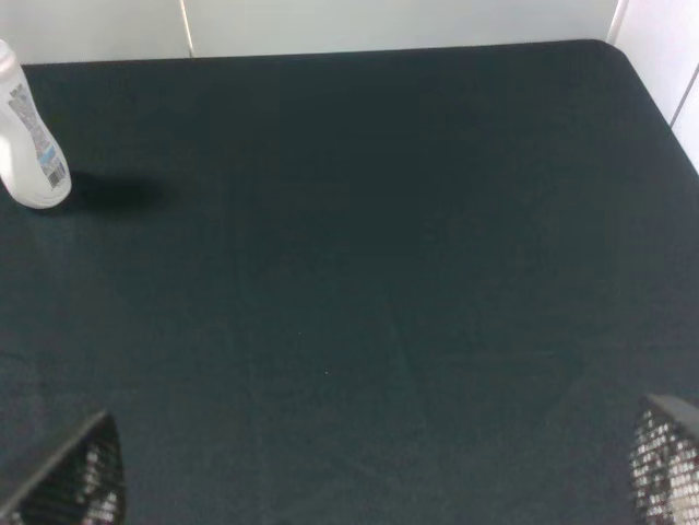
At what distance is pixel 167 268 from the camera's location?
468mm

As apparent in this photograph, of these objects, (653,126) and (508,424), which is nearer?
(508,424)

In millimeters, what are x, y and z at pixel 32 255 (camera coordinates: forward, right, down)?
(472, -224, -8)

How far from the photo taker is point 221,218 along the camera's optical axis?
501mm

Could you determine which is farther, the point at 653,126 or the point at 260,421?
the point at 653,126

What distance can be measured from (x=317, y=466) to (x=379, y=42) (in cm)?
42.7

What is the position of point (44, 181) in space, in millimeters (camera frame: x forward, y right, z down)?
(480, -218, -62)

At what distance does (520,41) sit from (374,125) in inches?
7.85

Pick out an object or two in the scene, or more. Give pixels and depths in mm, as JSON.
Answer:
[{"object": "white bottle", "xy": [28, 142], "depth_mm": 456}]

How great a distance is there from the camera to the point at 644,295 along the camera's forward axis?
0.461 meters

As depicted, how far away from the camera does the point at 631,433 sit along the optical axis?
0.393m

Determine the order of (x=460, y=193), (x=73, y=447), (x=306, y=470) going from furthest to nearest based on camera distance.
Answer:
(x=460, y=193), (x=306, y=470), (x=73, y=447)

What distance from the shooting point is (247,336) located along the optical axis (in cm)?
43.4

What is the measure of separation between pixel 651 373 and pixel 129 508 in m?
0.323

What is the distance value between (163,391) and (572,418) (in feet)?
0.819

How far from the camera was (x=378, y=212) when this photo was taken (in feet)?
1.665

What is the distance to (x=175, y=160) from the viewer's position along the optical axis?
541 mm

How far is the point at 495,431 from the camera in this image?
15.48 inches
